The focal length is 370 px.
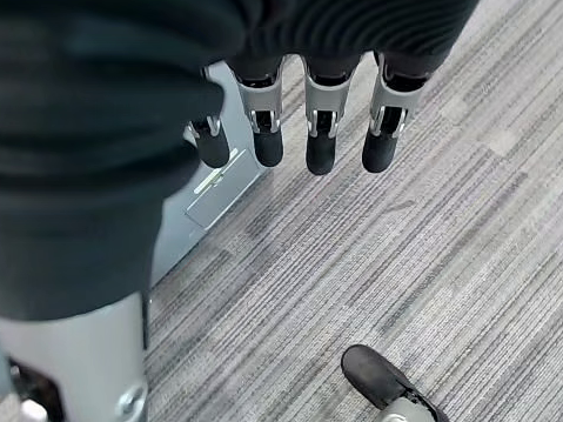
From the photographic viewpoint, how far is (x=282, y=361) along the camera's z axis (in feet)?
1.84

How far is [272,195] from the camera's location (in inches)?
25.28

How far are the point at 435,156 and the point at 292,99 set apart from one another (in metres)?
0.27

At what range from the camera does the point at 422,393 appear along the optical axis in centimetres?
52.6

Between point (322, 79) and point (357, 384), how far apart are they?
0.50m

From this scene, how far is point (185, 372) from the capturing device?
56.8cm

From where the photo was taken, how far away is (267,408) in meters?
0.54

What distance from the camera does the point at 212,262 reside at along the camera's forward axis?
61.7 centimetres

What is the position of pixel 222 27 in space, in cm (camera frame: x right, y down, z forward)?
(-0.9, -2.7, 6.0)

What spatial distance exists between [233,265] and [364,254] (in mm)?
219

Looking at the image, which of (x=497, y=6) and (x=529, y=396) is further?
(x=497, y=6)

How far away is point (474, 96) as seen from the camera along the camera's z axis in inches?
26.26

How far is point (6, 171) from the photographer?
4.4cm

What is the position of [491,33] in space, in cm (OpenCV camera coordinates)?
(38.1, -31.8, 70.0)

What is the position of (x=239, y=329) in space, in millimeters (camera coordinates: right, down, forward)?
(-68, 191, 581)

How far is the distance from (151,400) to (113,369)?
59.5 centimetres

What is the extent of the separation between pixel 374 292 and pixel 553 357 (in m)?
0.28

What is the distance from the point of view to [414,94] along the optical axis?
0.14m

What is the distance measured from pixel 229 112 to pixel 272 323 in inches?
12.66
